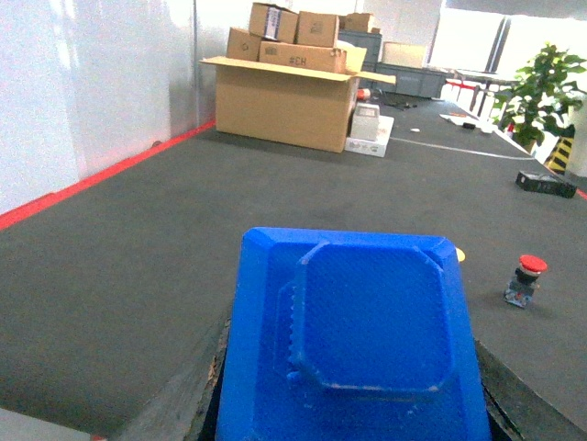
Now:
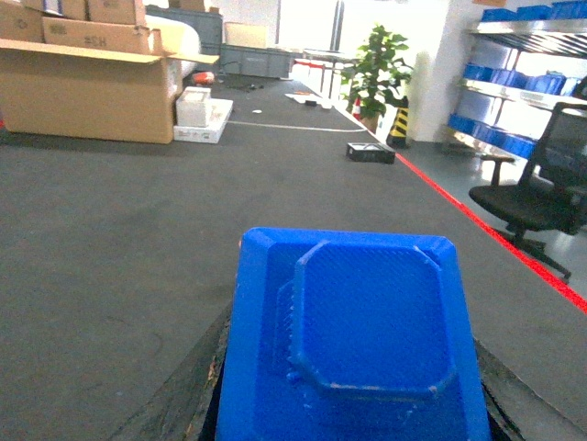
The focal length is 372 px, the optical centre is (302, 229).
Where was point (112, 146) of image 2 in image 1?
[294, 150]
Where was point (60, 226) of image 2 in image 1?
[268, 213]
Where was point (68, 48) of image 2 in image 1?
[278, 66]
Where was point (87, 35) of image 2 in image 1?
[292, 56]
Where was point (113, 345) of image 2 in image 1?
hidden
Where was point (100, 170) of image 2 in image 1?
[289, 170]
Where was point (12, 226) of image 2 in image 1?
[234, 207]
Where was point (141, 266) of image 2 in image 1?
hidden
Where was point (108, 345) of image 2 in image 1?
hidden
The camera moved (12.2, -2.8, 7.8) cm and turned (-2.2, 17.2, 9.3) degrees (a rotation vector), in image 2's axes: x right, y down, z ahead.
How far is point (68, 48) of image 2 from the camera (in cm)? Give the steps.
Same point in image 1: (278, 66)
Lens distortion: small
With the camera's turn undone = (278, 66) rotated by (2.2, -17.2, -9.3) degrees = (128, 51)
Disparity in x = 128 - 68 = 60 px
Pixels from centre = 128 - 302 = -174 px
Depth = (focal length * move right - pixels from centre * move ahead) / disparity = (372 * 12.2 - (-174) * 7.8) / 60 = (4538.4 - (-1357.2)) / 60 = 5895.6 / 60 = 98.3 cm
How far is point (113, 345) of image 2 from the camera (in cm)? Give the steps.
Same point in image 1: hidden, so can't triangulate
Depth ~ 43.3 cm
